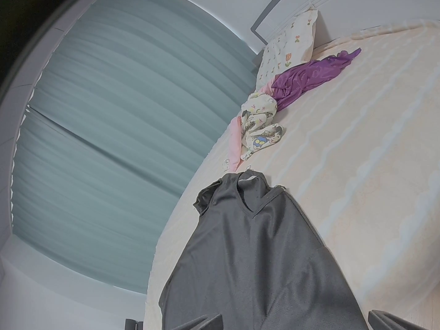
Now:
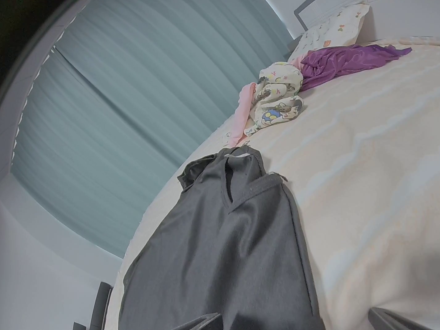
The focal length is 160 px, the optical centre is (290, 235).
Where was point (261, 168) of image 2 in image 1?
[266, 184]
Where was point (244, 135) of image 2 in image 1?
[241, 160]
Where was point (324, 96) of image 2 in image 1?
[297, 116]
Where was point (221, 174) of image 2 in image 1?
[236, 195]
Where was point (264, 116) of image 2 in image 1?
[255, 142]
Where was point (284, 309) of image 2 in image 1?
[300, 255]
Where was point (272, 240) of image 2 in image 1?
[286, 225]
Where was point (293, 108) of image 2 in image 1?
[276, 134]
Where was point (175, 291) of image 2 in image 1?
[223, 281]
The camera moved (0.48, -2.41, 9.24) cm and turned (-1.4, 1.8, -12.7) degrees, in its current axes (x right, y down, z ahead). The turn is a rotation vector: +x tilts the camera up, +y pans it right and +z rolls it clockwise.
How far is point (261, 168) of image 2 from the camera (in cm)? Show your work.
Match in image 1: (266, 184)
Lens distortion: small
Without the rotation = (266, 184) rotated by (1.4, -1.8, 12.7) degrees = (273, 175)
Shift in x = 273 − 261 = 12 px
Pixels from centre = 273 − 290 = -17 px
Depth = (focal length × move right − pixels from centre × move ahead) / shift = (160 × 0.48 − (-17) × 9.24) / 12 = (76.8 − (-157.08)) / 12 = 233.88 / 12 = 19.5 cm
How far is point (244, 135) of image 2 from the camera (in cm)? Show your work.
Match in image 1: (241, 160)
Lens distortion: too large to triangulate
Depth ≈ 34.2 cm
